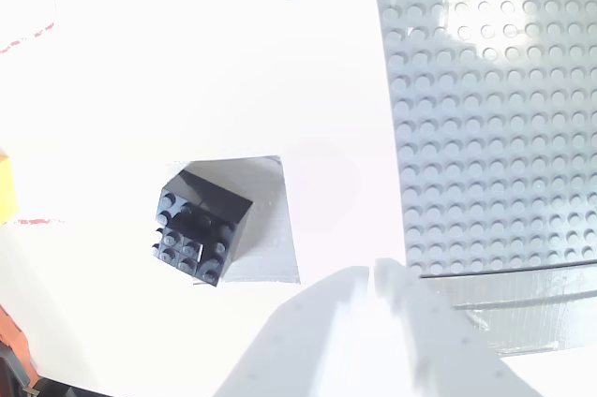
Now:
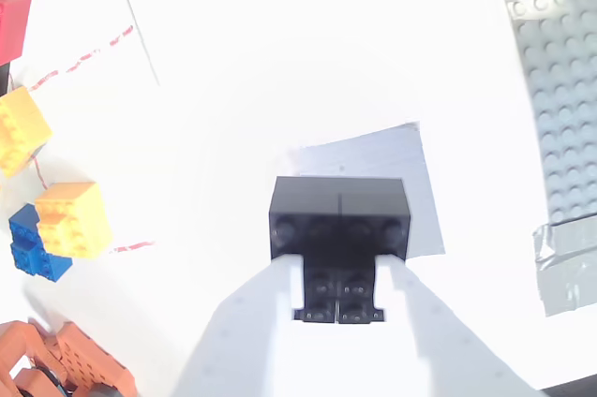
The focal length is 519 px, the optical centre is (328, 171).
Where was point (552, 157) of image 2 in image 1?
[413, 212]
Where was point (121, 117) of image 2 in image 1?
[38, 104]
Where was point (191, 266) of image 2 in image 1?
[79, 249]
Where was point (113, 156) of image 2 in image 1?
[28, 138]
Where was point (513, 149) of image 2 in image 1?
[374, 197]
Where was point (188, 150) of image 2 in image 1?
[86, 145]
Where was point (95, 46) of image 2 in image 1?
[27, 36]
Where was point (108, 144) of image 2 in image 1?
[25, 126]
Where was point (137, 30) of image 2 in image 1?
[61, 28]
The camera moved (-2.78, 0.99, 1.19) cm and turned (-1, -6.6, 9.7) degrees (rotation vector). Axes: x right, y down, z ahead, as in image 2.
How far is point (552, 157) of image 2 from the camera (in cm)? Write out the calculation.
In image 1: (413, 212)
Lens distortion: too large to triangulate
Depth ≈ 17.6 cm
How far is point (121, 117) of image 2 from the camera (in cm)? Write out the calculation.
In image 1: (38, 104)
Lens distortion: too large to triangulate
Depth ≈ 20.8 cm
